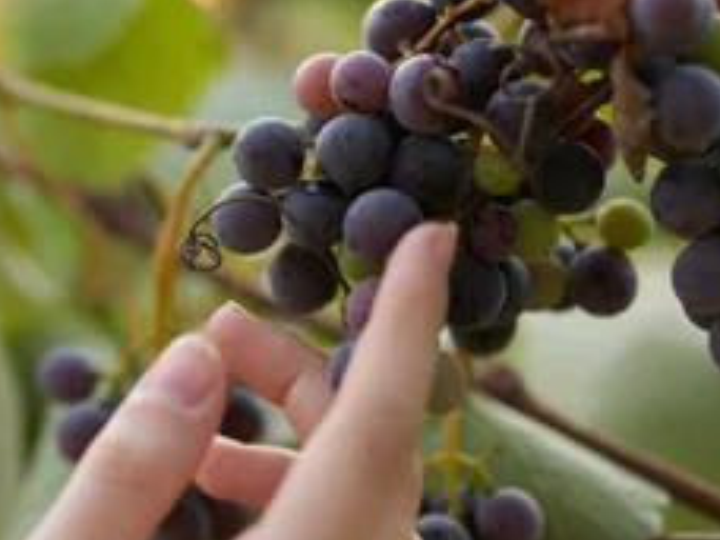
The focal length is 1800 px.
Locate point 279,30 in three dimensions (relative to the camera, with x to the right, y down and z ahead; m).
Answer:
(-0.06, -0.19, 1.45)

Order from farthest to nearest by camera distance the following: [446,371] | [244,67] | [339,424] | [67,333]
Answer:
1. [244,67]
2. [67,333]
3. [446,371]
4. [339,424]

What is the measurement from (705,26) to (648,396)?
19.1 inches

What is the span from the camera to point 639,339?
0.76m

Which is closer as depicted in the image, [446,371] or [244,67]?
[446,371]

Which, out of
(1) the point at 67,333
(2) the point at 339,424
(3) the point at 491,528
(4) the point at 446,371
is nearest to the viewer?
(2) the point at 339,424

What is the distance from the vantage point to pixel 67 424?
16.3 inches

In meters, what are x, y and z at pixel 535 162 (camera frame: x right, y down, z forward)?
(0.03, -0.02, 0.30)

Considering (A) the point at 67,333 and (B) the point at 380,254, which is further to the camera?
(A) the point at 67,333

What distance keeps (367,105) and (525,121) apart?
0.10ft

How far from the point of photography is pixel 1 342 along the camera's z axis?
69 centimetres

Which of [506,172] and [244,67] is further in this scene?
[244,67]

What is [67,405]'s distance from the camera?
444 mm

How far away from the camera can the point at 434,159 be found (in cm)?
29

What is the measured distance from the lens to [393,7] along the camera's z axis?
312 millimetres

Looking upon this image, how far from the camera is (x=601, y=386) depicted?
740 mm

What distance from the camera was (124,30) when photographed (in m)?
0.67

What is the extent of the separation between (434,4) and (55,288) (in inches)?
19.1

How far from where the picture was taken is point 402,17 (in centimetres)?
31

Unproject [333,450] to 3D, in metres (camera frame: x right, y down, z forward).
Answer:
(0.00, 0.03, 0.26)

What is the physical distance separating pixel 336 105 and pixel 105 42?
35cm

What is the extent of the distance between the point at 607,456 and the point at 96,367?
132 mm

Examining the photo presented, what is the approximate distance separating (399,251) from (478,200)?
0.04 m
